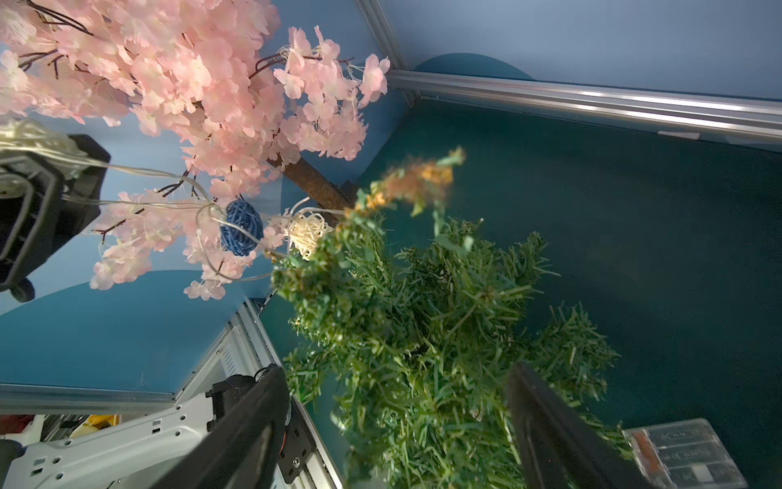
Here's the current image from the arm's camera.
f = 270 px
How far does the blue ball seen at (240, 228) sit to either side of the jaws? left: 22.0 centimetres
How far must the jaws travel forward to reach the level of the blue ball seen at (240, 228)? about 29.2 centimetres
